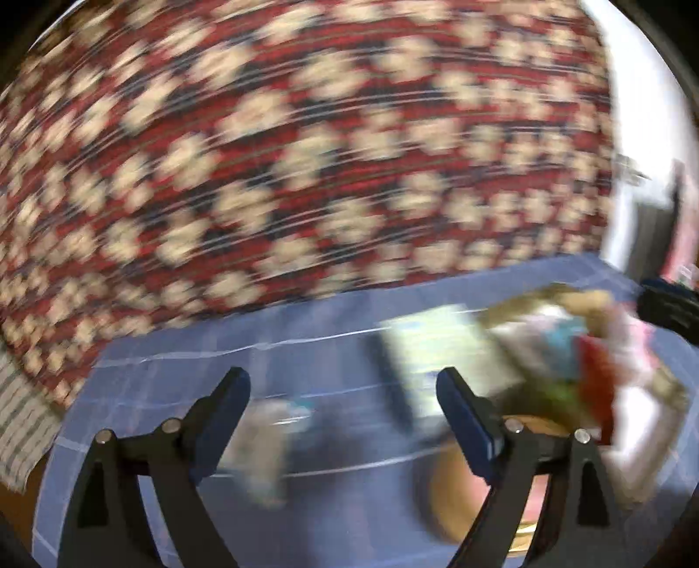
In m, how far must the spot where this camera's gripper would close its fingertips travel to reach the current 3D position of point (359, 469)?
0.13

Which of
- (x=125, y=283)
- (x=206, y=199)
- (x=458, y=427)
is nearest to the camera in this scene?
(x=458, y=427)

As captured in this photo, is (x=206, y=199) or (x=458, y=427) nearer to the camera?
(x=458, y=427)

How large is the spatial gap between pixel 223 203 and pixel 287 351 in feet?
0.70

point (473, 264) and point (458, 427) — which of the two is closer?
point (458, 427)

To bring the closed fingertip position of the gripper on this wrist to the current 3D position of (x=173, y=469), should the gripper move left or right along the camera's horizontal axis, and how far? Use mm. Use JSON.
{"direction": "left", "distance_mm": 44}

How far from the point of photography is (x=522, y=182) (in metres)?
0.38

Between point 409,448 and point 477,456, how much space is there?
0.16 metres

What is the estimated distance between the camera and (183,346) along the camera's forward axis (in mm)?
364

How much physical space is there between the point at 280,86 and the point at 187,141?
0.439ft

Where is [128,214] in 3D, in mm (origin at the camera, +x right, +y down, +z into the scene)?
(-307, -121, 278)

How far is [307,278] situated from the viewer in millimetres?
404

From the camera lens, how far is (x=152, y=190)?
27.1 centimetres

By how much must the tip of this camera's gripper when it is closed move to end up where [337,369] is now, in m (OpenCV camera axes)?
(-0.005, 0.048, 0.175)

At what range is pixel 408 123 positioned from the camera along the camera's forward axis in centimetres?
29.7

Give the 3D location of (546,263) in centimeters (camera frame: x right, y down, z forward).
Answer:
(44.1, -7.6, 45.0)

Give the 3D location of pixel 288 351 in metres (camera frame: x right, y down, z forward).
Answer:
(-0.070, 0.069, 0.338)

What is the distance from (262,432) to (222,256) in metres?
0.25

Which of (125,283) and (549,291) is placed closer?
(549,291)

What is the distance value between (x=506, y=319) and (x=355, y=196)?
250 mm

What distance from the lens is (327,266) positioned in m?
0.40

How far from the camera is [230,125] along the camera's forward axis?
255 millimetres

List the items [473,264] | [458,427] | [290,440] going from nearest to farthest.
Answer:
[458,427]
[290,440]
[473,264]

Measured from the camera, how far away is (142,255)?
318 millimetres

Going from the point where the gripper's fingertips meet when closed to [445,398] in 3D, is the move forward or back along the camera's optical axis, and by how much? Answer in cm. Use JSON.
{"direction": "back", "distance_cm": 2.8}

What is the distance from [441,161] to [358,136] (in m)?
0.13

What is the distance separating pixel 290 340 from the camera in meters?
0.35
